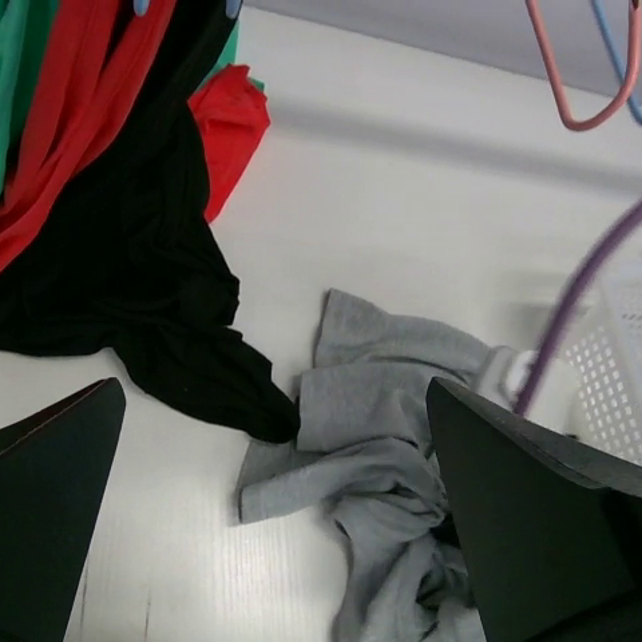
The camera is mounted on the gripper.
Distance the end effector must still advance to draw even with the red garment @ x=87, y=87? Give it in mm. 151 mm or so.
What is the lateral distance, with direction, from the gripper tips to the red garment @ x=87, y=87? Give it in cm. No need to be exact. 9 cm left.
